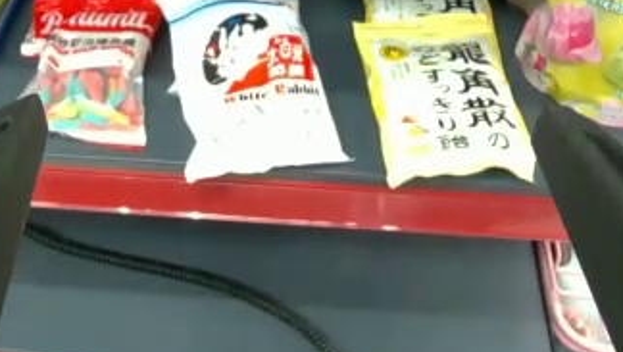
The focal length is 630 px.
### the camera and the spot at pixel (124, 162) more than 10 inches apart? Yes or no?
yes

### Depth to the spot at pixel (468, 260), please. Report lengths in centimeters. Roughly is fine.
94 centimeters

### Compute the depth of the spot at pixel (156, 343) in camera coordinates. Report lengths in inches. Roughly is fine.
33 inches

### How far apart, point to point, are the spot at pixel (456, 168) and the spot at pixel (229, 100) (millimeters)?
191 millimeters

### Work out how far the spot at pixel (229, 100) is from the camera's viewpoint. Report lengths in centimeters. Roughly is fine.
52 centimeters

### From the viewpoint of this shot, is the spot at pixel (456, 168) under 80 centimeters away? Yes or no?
yes

